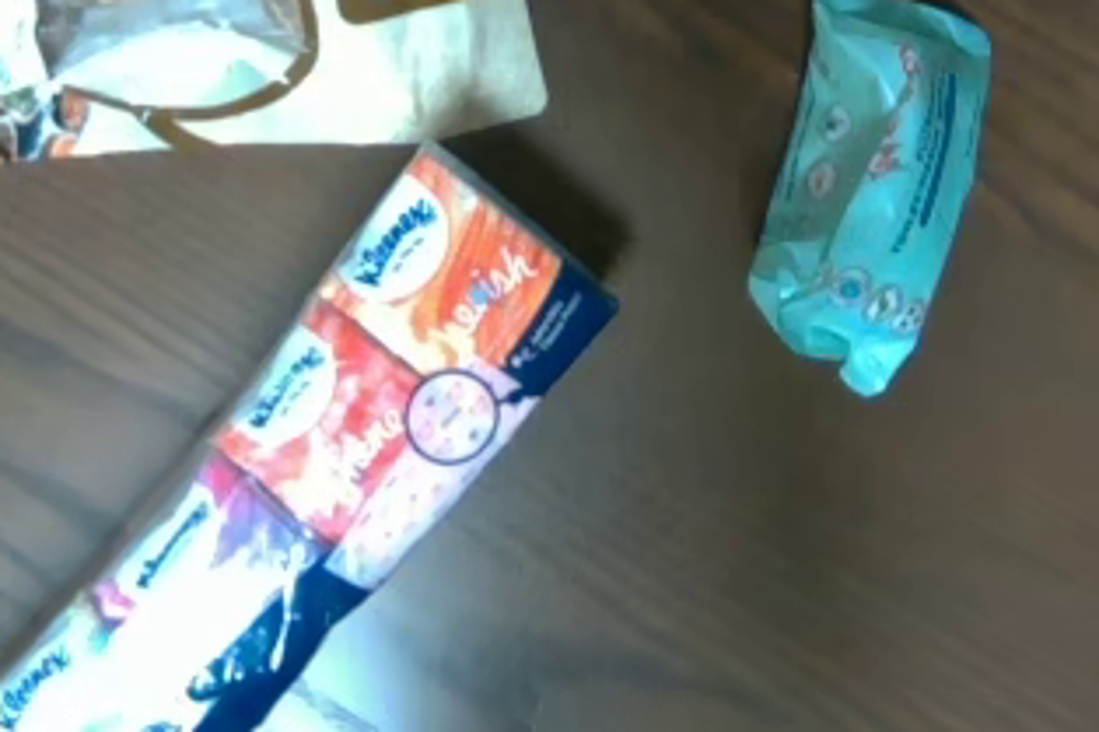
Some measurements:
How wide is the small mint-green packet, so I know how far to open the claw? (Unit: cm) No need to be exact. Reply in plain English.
roughly 6 cm
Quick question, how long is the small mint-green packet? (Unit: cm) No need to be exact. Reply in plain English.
It measures roughly 11 cm.
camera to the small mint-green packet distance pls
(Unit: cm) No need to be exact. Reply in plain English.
Estimated at 34 cm.
